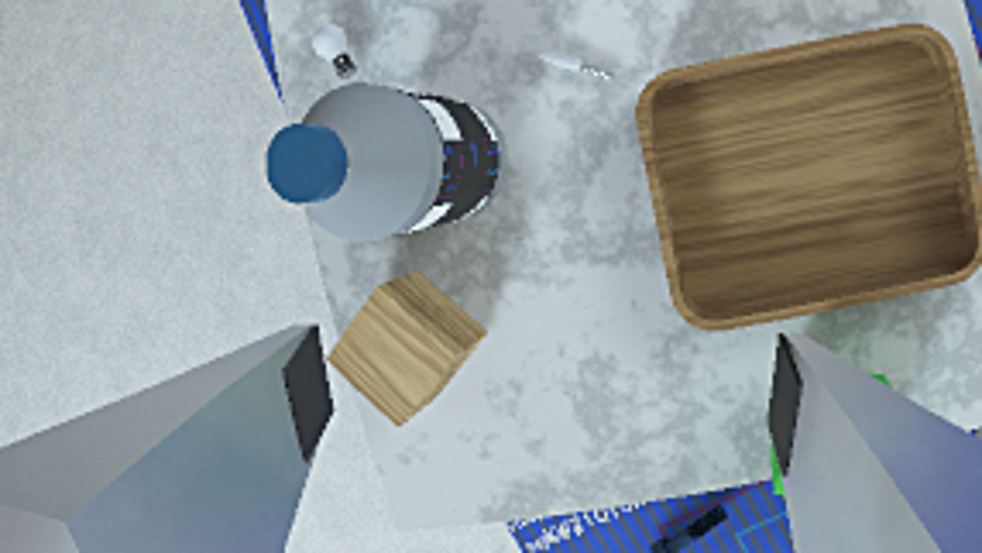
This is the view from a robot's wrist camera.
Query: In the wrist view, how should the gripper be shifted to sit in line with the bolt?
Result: right by 5.4 cm and down by 25.3 cm
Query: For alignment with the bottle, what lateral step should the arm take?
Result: left by 7.9 cm
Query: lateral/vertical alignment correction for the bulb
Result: left by 15.0 cm and up by 0.7 cm
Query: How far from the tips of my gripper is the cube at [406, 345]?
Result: 27.9 cm
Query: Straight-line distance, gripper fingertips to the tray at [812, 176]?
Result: 29.9 cm
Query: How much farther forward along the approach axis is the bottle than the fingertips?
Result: 18.0 cm
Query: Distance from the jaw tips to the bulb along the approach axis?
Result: 31.8 cm
